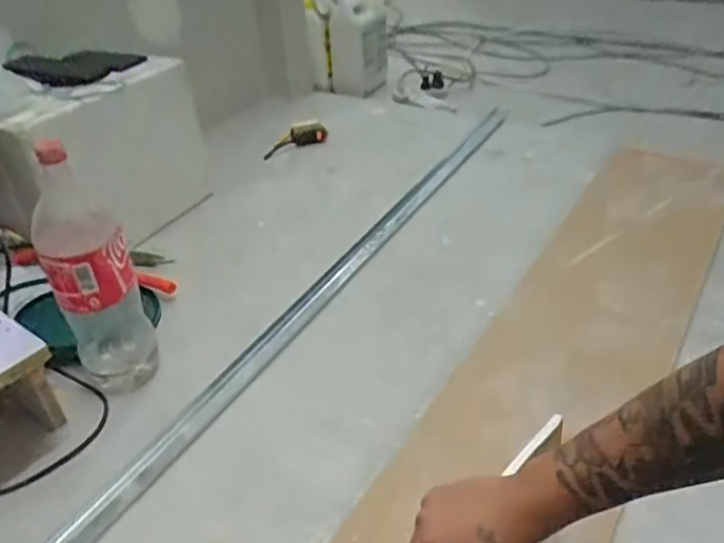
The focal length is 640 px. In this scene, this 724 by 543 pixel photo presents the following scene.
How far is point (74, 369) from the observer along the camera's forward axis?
89.2 cm

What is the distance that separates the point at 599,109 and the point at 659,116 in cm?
14.9

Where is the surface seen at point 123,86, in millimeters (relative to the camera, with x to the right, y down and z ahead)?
(-403, -312, 1081)

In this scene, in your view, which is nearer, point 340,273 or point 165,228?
point 340,273

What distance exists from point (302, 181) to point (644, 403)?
1161 mm

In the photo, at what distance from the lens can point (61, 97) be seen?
3.524 ft

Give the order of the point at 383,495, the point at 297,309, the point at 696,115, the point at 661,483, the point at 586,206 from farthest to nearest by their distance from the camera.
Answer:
1. the point at 696,115
2. the point at 586,206
3. the point at 297,309
4. the point at 383,495
5. the point at 661,483

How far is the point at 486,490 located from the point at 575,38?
1.652 meters

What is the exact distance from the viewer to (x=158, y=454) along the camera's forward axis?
0.807 meters

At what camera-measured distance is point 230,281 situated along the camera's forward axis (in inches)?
47.85

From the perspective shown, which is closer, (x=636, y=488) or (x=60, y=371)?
(x=636, y=488)

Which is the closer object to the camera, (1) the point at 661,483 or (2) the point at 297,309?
(1) the point at 661,483

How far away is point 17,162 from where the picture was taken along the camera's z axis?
1.018 meters

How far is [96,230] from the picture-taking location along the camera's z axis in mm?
796

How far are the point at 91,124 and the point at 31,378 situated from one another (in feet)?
1.513

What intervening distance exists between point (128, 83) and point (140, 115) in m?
0.056

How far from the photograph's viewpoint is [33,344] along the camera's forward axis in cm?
74.4

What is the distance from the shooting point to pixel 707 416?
39.7cm

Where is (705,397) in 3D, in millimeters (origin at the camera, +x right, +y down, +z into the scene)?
(214, 78, 398)

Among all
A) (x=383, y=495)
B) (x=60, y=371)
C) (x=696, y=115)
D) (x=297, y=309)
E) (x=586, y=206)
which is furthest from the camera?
(x=696, y=115)

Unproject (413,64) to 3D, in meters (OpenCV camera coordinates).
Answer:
(0.189, -0.764, 2.365)

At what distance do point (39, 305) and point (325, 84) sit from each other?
4.171ft

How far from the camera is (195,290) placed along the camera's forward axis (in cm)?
117.2
